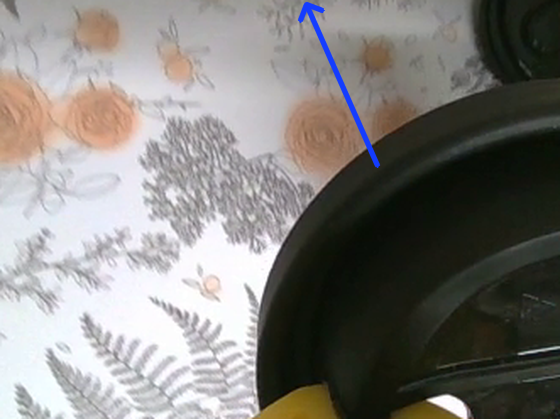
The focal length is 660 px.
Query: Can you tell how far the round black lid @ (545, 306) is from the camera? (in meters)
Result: 0.084 metres
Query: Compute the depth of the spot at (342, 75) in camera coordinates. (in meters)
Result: 0.338 metres
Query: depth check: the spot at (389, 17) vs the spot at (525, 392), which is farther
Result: the spot at (389, 17)
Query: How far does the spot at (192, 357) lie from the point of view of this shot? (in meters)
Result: 0.308 metres
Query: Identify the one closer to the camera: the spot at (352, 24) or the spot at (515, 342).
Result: the spot at (515, 342)
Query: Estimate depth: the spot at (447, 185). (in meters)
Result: 0.084 metres
